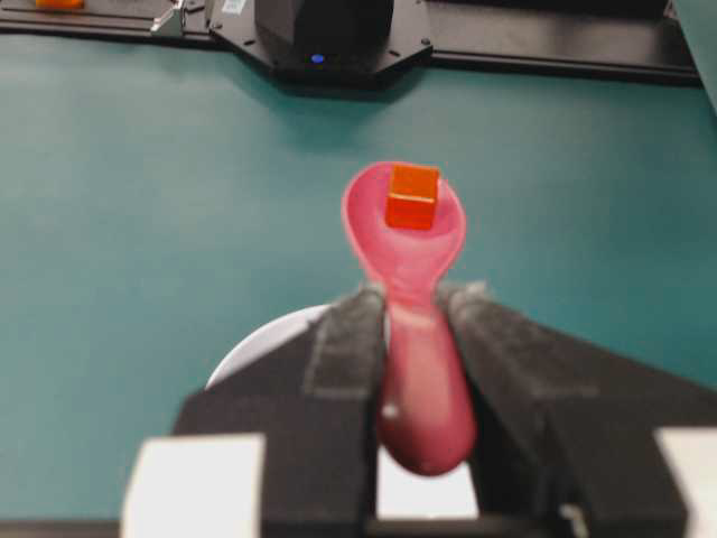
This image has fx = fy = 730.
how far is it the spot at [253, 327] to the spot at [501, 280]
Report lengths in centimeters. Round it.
17 cm

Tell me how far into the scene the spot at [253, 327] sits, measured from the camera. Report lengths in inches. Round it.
17 in

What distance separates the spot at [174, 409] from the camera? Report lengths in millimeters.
398 mm

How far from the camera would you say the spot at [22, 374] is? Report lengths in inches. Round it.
16 in

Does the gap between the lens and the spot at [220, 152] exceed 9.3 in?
yep

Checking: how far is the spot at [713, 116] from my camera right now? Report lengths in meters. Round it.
0.67 m

